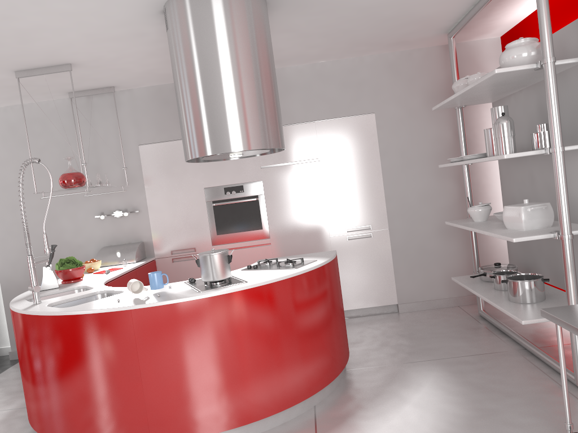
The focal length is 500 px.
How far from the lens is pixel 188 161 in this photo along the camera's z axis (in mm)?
3256

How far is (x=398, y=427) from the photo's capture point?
2789 mm

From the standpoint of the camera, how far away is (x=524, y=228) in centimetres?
327

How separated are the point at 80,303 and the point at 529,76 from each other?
130 inches

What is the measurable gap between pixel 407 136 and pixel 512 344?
2.18 metres

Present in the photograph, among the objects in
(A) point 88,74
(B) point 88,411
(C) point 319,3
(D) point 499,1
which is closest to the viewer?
(B) point 88,411

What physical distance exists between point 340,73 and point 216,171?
62.0 inches

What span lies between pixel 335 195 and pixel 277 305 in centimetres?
226

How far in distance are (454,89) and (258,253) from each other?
2400mm

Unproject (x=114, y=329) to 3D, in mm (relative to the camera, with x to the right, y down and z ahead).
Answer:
(-950, 618, 2731)

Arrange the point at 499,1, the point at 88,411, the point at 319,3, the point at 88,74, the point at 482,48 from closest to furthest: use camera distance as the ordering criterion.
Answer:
the point at 88,411, the point at 319,3, the point at 499,1, the point at 88,74, the point at 482,48

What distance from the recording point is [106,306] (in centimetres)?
277

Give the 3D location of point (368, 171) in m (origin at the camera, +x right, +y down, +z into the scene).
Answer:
(0.80, -0.46, 5.01)

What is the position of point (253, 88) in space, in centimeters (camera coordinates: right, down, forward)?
(-21, -75, 293)

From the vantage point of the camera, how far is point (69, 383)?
2841 mm

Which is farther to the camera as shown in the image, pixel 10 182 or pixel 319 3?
pixel 10 182

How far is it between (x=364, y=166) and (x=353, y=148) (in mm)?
213

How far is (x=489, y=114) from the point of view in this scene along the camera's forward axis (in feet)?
16.2

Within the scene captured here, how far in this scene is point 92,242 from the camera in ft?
16.9

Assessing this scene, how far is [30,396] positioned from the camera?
3127mm

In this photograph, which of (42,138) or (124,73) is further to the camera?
(42,138)

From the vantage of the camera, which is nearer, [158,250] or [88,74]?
[88,74]

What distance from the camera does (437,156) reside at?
4984 mm
